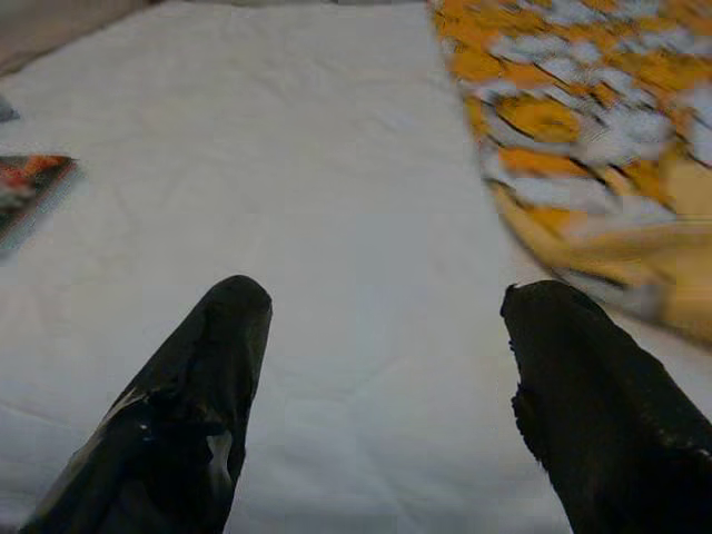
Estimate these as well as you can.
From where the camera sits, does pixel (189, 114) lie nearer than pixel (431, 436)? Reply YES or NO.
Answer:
NO.
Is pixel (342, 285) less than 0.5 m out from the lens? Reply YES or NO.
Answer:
YES.
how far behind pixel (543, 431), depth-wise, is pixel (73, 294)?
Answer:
0.271 m.
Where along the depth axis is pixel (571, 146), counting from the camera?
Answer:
0.504 m.
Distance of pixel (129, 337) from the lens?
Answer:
0.328 m.
